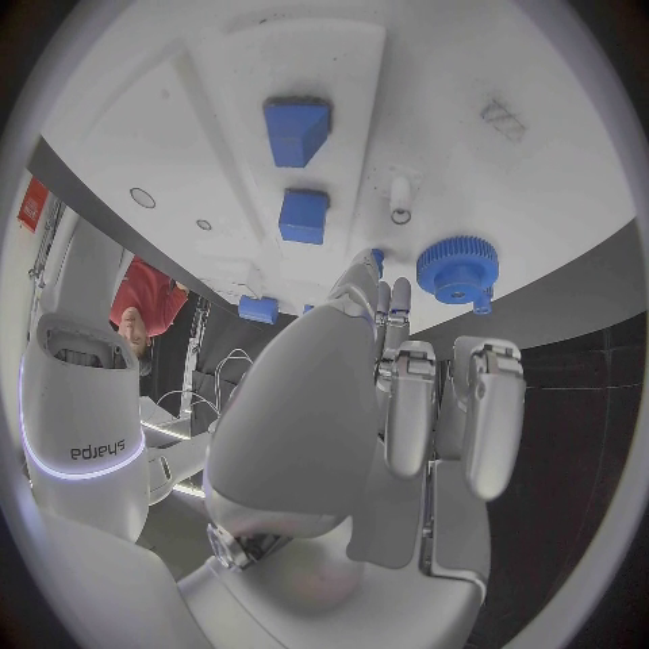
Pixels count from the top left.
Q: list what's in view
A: A robot hand, a robot arm, a white table with blue parts and a white peg on it, some cables, and a person.
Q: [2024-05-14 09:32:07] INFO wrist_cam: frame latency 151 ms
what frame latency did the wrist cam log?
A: The wrist cam logged a frame latency of 151 ms.
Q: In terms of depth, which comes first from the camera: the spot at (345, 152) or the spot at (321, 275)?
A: The spot at (345, 152)
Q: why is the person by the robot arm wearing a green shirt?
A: The person's shirt is red, not green.
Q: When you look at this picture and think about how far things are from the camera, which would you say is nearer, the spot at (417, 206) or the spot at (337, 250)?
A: The spot at (417, 206)
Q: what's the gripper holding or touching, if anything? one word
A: Unclear
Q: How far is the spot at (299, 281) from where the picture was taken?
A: 0.21 m
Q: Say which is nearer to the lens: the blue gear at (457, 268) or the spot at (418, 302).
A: The blue gear at (457, 268)
